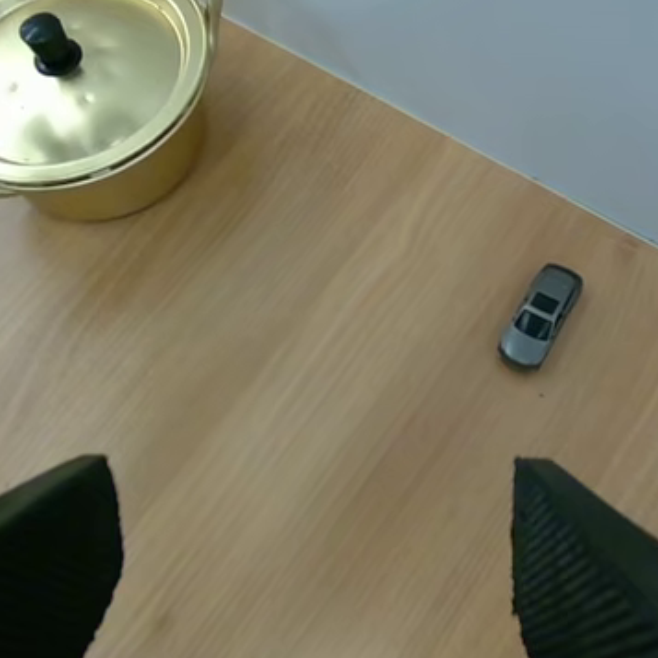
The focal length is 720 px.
- The car: how long? Use m. Roughly is fine.
- around 0.06 m
- In this image, is the car narrower than 0.01 m? Answer yes or no.
- no
